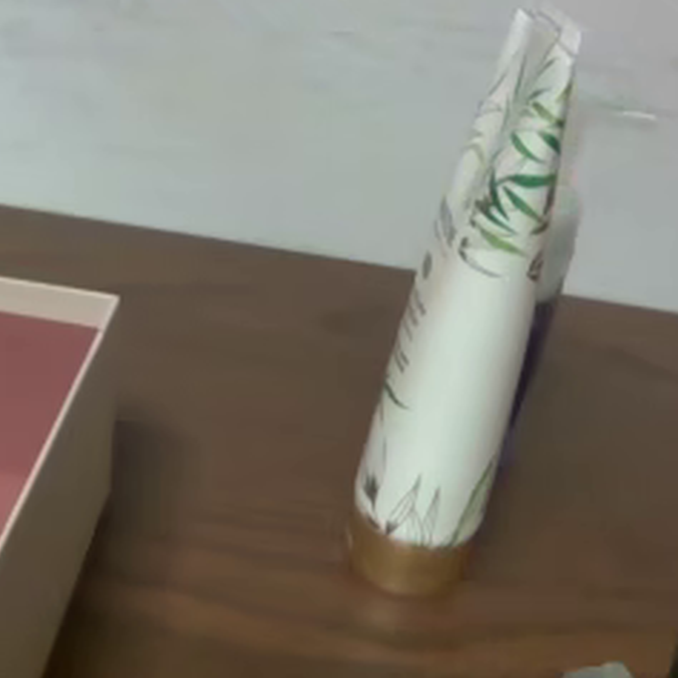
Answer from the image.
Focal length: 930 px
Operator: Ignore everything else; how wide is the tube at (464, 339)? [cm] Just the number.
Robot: 3.9
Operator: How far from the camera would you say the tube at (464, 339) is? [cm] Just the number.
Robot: 29.0
